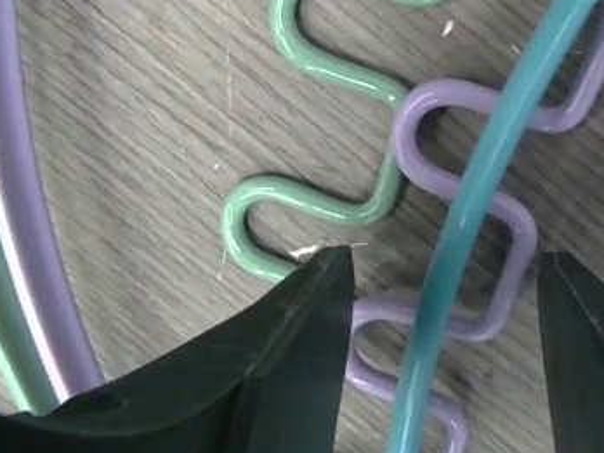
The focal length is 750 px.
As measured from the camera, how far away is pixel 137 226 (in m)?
0.178

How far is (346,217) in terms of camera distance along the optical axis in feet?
0.513

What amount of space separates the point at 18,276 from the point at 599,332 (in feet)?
0.420

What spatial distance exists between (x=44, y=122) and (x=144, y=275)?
4.0 centimetres

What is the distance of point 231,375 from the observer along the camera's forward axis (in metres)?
0.088

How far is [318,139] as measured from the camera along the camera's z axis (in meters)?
0.154

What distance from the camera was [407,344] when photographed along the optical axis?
0.164 m

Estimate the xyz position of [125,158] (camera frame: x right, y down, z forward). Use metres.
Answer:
(-0.037, -0.015, 0.172)

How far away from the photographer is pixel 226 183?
16.6cm

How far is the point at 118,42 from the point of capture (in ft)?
0.533

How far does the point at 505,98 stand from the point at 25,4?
10.3cm

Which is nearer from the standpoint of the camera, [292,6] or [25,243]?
[292,6]

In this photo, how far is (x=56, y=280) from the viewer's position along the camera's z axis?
0.179m

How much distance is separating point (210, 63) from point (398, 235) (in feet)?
0.169

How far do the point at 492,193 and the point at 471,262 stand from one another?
2.1 centimetres

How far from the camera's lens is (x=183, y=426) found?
0.218 ft

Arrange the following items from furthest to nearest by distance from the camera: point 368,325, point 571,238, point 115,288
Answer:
point 115,288, point 368,325, point 571,238

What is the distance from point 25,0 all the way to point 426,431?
4.95 inches

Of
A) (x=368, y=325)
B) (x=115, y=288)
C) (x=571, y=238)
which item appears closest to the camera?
(x=571, y=238)

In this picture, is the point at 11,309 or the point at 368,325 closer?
the point at 368,325

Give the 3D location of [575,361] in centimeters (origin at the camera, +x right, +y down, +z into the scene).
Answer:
(3.9, 2.0, 10.5)

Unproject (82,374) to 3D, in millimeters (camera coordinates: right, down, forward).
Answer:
(-48, 33, 185)

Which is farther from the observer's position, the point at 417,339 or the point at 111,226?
the point at 111,226
